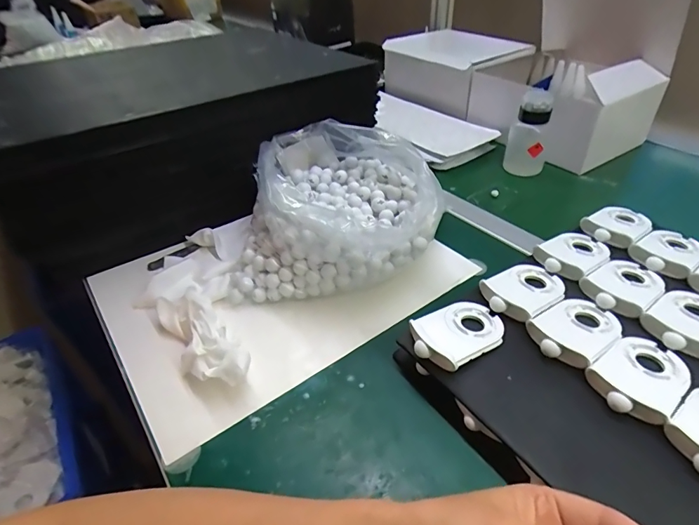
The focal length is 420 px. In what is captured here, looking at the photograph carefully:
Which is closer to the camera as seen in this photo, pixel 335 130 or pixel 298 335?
pixel 298 335

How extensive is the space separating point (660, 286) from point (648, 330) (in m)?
0.070

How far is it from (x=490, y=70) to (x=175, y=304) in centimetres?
71.0

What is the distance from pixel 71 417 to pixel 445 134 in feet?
2.912

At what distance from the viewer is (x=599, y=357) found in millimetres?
346

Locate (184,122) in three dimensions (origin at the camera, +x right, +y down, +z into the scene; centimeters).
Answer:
(-18.0, -15.3, 46.4)

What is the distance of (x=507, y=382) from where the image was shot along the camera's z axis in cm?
34.4

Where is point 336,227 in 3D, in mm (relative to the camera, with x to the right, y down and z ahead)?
(-12, -33, 404)

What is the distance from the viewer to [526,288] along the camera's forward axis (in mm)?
419

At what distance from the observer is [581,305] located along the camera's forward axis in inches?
15.78

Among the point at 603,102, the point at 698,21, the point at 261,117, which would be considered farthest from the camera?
the point at 698,21

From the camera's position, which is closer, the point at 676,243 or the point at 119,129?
the point at 119,129

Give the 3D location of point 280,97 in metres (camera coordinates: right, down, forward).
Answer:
(-0.085, -0.203, 0.520)

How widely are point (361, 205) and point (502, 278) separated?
16.9 centimetres

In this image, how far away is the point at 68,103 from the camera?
0.485m

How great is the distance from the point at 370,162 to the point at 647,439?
0.403 m

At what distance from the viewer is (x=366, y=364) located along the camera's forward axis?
0.399 metres

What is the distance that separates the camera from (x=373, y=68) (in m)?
0.586

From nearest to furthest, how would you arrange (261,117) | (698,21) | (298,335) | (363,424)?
1. (363,424)
2. (298,335)
3. (261,117)
4. (698,21)

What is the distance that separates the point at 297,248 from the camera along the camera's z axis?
0.430 metres

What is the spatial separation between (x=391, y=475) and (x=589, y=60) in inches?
34.04

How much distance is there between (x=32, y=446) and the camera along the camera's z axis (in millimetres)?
645

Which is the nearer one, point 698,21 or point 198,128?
point 198,128
